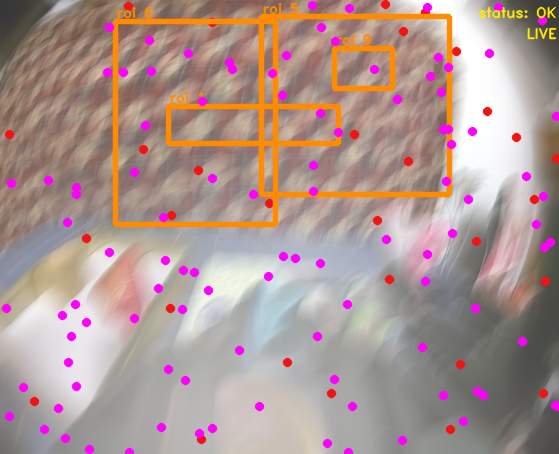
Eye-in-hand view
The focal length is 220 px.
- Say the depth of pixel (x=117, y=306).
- approx. 0.171 meters
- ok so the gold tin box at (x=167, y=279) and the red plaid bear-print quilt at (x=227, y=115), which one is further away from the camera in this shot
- the red plaid bear-print quilt
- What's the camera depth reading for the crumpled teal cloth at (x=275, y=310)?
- approx. 0.098 meters
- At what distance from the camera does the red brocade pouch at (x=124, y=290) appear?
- approx. 0.183 meters
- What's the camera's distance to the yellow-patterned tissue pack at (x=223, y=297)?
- approx. 0.187 meters
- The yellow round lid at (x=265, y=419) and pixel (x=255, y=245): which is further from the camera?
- pixel (x=255, y=245)
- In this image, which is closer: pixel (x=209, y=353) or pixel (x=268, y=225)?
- pixel (x=209, y=353)
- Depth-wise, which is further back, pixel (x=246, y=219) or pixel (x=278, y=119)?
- pixel (x=246, y=219)
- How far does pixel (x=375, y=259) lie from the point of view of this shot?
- approx. 0.467 meters
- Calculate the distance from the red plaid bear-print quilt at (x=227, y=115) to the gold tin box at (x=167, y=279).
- approx. 0.357 meters
